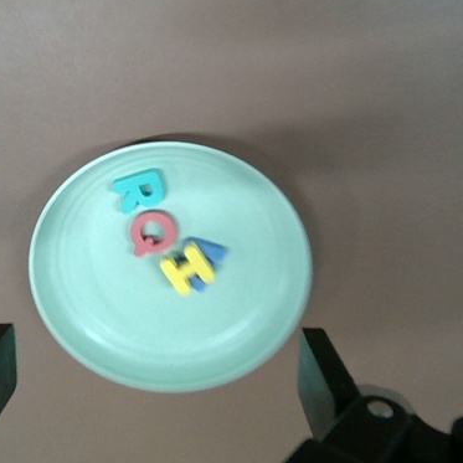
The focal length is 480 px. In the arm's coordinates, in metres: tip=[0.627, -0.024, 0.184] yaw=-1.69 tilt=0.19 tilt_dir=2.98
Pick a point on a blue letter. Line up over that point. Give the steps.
Blue letter: pixel (211, 251)
Spot straight below the gripper: (175, 186)
Offset right in the picture ≈ 0.025 m
Offset up in the picture ≈ -0.050 m
Picture right, in the arm's axes = (cos(yaw), sin(yaw)) = (cos(-1.69), sin(-1.69)) = (-0.119, -0.993)
Picture up, in the arm's axes = (-sin(yaw), cos(yaw)) = (0.993, -0.119)
Move = offset right * picture right + offset up * picture up = 0.025 * (-0.119, -0.993) + (-0.050) * (0.993, -0.119) = (-0.053, -0.019) m
New position = tip + move = (0.627, -0.024) + (-0.053, -0.019) = (0.574, -0.043) m
Distance to move = sqrt((-0.053)^2 + (-0.019)^2) = 0.056 m
Lined up before the move (within 0.02 m)? 0.056 >= 0.02, so no
